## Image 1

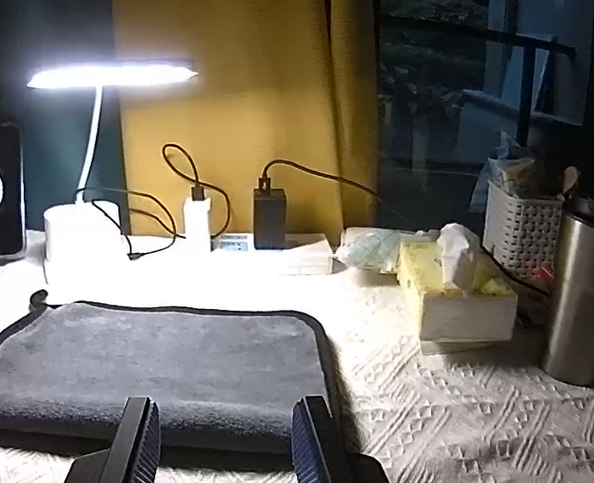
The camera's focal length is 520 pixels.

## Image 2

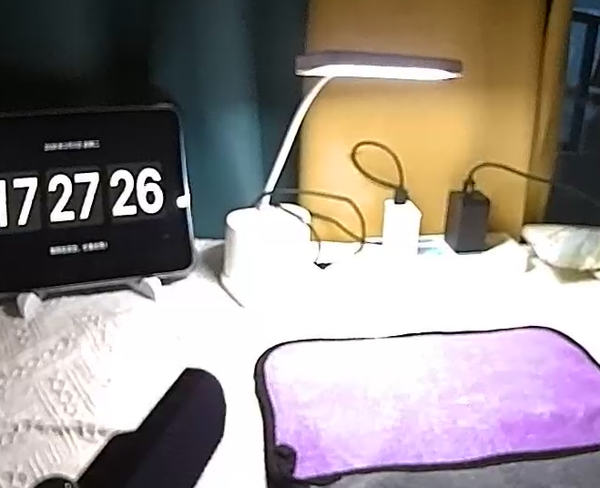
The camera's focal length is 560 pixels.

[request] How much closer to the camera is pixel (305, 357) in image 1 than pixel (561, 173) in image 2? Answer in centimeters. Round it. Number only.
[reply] 23
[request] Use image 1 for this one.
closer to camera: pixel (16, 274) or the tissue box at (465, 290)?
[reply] tissue box at (465, 290)
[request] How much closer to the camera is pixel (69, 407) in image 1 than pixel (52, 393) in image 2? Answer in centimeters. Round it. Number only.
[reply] 7
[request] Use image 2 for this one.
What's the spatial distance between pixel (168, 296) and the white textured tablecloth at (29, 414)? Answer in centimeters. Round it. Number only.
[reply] 21
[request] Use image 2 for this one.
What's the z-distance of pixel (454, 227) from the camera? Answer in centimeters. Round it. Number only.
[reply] 62
